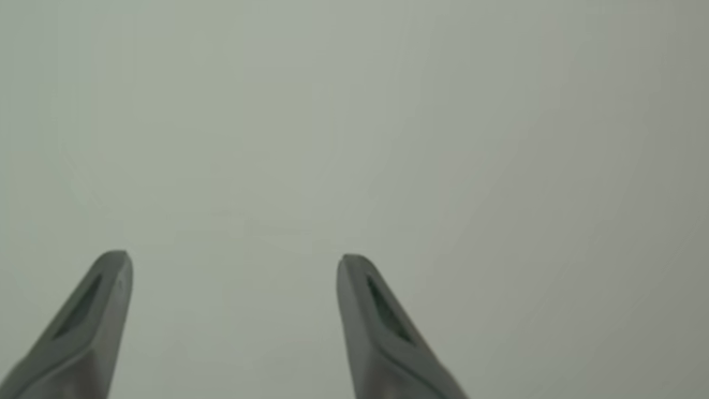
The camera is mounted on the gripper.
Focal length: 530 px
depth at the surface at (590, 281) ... 0.64 m
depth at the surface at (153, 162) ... 0.52 m
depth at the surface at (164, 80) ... 0.52 m
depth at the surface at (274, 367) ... 0.56 m
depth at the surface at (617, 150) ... 0.64 m
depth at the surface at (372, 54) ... 0.57 m
